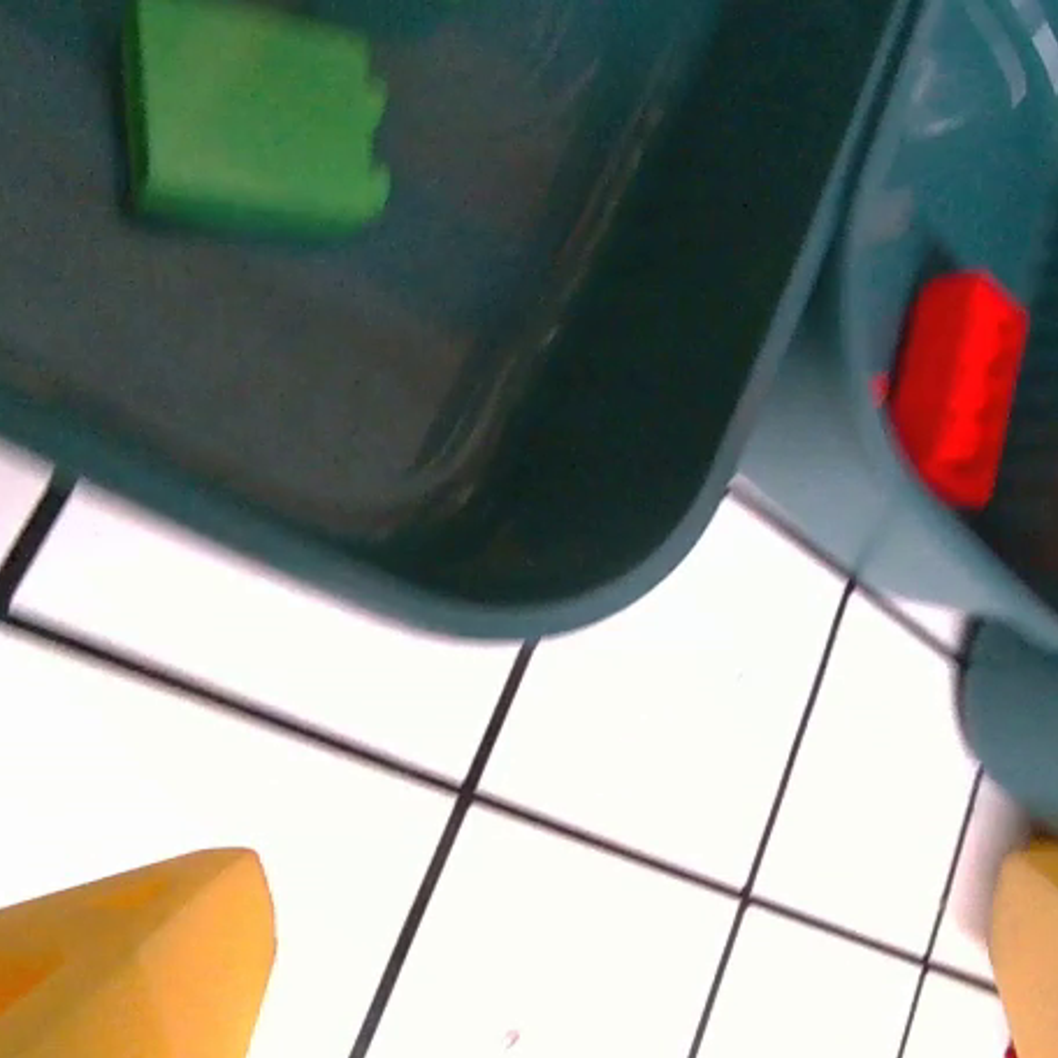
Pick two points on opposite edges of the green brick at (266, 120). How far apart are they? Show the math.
True size ≈ 4.2 cm
Opposite edges: (126, 120), (379, 120)
Apparent size = 379 − 126 = 253 px
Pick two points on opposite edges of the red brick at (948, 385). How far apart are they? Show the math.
True size ≈ 3.8 cm
Opposite edges: (893, 374), (1009, 399)
Apparent size = √((1009 − 893)² + (399 − 374)²) = 119 px
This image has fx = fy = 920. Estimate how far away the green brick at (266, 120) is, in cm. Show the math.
Depth = focal length × true size ÷ apparent size = 920 × 4.2 ÷ 253 = 15.3 cm
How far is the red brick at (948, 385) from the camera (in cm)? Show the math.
Depth = focal length × true size ÷ apparent size = 920 × 3.8 ÷ 119 = 29.4 cm
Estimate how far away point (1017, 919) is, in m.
0.089
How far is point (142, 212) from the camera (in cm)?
15.9
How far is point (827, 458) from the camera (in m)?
0.204
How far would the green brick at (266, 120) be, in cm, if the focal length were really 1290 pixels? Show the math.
Depth = focal length × true size ÷ apparent size = 1290 × 4.2 ÷ 253 = 21.4 cm
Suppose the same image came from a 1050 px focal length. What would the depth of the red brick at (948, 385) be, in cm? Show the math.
Depth = focal length × true size ÷ apparent size = 1050 × 3.8 ÷ 119 = 33.5 cm
